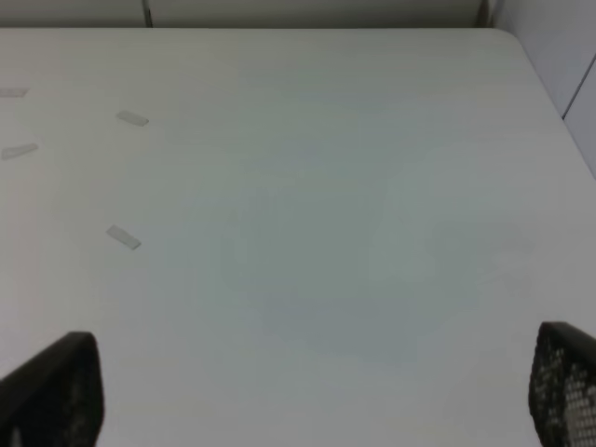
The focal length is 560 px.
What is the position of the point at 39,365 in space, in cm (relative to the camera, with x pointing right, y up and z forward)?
(-4.5, -2.4, 10.0)

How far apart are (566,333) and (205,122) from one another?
1.548ft

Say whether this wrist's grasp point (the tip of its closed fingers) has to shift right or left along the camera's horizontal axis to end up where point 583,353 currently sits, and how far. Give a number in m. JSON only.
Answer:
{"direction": "right", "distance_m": 0.047}

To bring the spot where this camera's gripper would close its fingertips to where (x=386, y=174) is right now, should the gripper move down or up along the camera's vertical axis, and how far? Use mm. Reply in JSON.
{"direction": "up", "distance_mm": 78}

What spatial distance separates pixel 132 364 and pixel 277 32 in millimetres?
443

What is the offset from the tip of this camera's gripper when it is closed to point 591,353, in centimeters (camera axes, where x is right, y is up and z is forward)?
(4.8, 0.8, -1.9)

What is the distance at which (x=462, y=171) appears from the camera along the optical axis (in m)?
0.52

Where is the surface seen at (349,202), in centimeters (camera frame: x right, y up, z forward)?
(4.6, 2.1, 48.3)

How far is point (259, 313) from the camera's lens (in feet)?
1.34

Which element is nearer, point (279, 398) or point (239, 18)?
point (279, 398)

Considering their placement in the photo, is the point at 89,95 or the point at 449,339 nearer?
the point at 449,339

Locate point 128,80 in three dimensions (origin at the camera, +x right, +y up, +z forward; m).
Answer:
(-0.175, 0.153, 0.591)

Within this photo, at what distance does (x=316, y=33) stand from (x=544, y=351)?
0.61 meters

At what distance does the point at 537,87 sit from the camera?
603 millimetres

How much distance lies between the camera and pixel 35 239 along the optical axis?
0.44 m

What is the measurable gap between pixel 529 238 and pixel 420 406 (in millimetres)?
182

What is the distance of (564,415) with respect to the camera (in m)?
0.11

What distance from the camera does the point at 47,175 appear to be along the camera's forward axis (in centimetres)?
48.5

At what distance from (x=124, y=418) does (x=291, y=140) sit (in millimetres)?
289

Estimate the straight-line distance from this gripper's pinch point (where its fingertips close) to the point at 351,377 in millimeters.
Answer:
273

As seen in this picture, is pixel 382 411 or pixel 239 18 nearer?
pixel 382 411

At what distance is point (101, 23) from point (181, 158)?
28.0cm

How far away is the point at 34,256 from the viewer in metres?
0.43

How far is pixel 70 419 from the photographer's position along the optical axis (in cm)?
10.4

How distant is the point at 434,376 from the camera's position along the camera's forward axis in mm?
383
